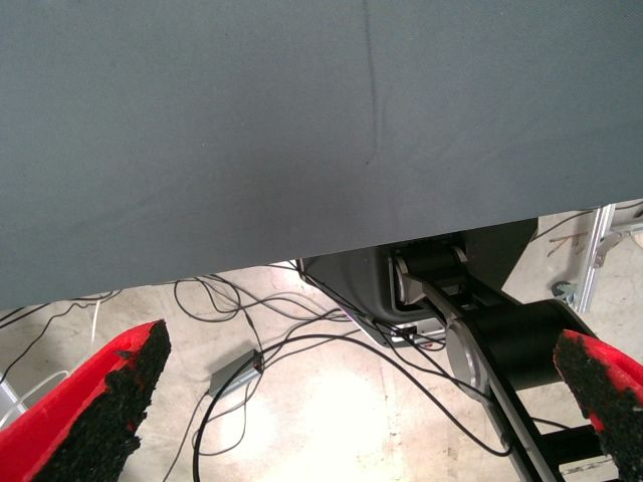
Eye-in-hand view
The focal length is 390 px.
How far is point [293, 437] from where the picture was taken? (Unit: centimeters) It's 185.1 centimeters away.
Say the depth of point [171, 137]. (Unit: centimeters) The depth is 25.5 centimeters.
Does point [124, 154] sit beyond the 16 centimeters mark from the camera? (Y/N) Y
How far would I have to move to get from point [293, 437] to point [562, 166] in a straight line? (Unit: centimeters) Approximately 185.8 centimeters.
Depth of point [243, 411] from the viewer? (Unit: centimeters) Approximately 173.8 centimeters.
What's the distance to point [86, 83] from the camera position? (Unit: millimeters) The camera is 235 millimeters from point [86, 83].
